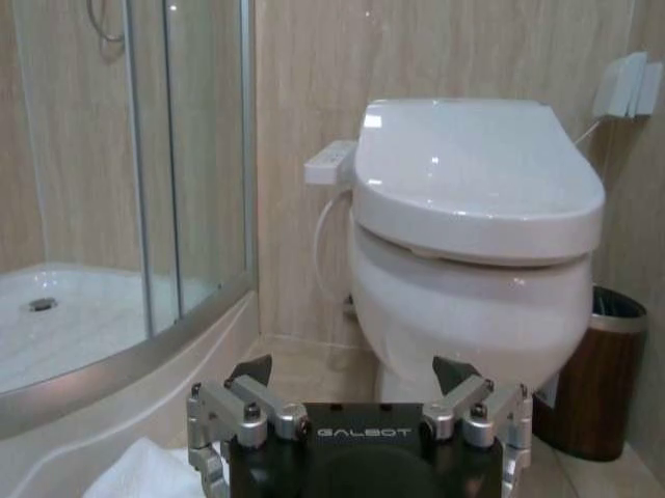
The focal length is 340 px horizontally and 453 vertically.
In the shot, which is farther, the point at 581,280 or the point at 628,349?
the point at 628,349

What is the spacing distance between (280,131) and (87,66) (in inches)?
27.75

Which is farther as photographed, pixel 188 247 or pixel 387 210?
pixel 188 247

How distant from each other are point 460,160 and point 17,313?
132.1cm

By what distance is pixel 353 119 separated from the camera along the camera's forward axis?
1.05m

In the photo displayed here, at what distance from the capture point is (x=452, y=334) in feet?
1.28

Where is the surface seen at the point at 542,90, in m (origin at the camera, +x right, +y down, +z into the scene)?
(0.579, -0.347, 0.942)

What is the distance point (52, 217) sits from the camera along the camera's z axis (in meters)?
1.27

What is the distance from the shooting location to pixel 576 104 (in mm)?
932

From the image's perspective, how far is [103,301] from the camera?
1.13 meters

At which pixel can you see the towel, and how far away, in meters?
(140, 471), 0.549 meters

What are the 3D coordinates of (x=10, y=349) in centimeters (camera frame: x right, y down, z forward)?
(-85.4, 18.5, 88.0)

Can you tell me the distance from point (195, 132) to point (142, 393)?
488mm

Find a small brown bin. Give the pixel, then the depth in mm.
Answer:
(592,375), 710 mm

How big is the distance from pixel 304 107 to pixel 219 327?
569 millimetres

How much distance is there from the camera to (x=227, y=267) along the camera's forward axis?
1038mm

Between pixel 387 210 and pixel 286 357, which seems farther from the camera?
pixel 286 357

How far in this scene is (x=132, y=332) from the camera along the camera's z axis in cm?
97.5

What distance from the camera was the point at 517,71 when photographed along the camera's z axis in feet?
3.11
